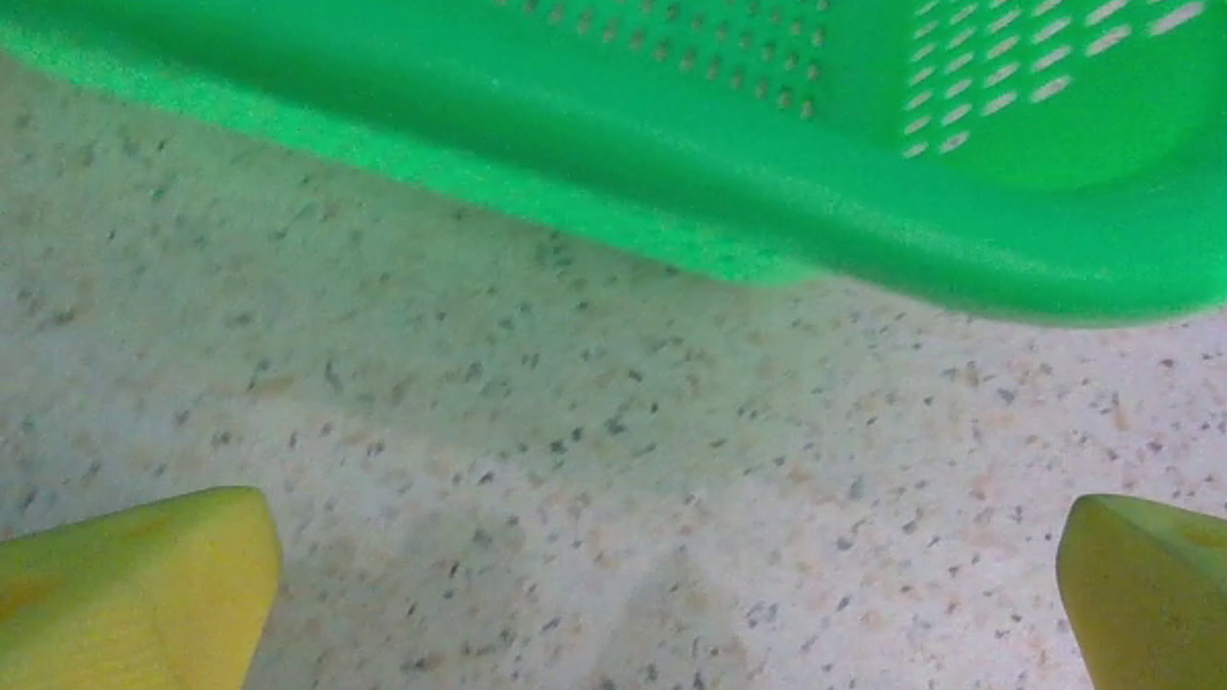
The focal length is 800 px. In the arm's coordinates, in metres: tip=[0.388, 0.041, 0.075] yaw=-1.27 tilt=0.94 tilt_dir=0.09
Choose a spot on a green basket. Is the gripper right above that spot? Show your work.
Green basket: pixel (931, 27)
Spot straight below the gripper: (573, 566)
Gap right in the image ≈ 0.075 m
Gap up in the image ≈ 0.120 m
Image right, in the arm's axes = (cos(yaw), sin(yaw)) = (cos(-1.27), sin(-1.27)) = (0.296, -0.955)
Image up, in the arm's axes = (-sin(yaw), cos(yaw)) = (0.955, 0.296)
Move = gap right · image right + gap up · image up = 0.075 · (0.296, -0.955) + 0.120 · (0.955, 0.296) = (0.137, -0.036) m
Goal = tip + move = (0.388, 0.041) + (0.137, -0.036) = (0.525, 0.005) m
Distance to move = √(0.137² + (-0.036)²) = 0.142 m
Lined up (within 0.02 m)? 0.142 ≥ 0.02, so no
